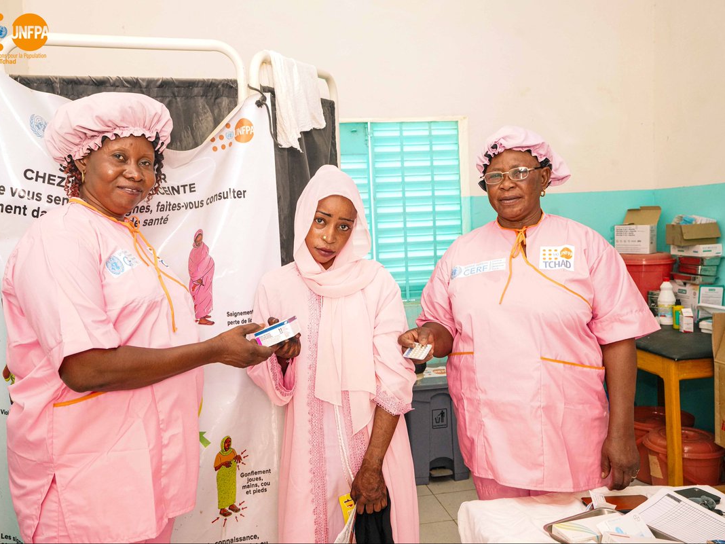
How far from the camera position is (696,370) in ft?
8.55

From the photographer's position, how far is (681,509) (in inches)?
50.6

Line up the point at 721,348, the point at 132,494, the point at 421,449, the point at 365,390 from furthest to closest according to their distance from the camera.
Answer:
the point at 421,449
the point at 721,348
the point at 365,390
the point at 132,494

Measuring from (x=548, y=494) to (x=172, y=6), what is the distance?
10.6 ft

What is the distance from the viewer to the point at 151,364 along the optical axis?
1.24 m

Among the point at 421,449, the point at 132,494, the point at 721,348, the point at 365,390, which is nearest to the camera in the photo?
the point at 132,494

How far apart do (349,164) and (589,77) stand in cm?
179

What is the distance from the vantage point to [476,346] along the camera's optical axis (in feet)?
5.74

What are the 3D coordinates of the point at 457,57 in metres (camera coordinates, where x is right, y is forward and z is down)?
(0.63, 3.47, -1.43)

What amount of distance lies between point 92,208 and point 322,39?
2378 mm

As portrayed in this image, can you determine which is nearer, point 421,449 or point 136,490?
point 136,490

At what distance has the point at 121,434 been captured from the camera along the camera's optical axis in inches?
49.9

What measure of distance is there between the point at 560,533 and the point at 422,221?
2530 mm

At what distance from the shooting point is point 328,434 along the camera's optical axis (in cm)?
170

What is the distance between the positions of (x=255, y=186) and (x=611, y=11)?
307 cm

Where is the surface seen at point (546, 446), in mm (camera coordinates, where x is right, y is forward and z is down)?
(583, 1656, 555)

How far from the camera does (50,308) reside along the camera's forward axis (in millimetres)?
1148

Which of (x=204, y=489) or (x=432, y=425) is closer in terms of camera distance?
(x=204, y=489)

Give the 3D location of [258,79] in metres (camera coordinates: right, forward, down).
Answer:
(-0.39, 1.91, -0.72)

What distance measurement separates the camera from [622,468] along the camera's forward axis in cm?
166

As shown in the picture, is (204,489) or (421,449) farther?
(421,449)

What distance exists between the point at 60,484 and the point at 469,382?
123cm

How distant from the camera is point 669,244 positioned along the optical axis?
3.30 m
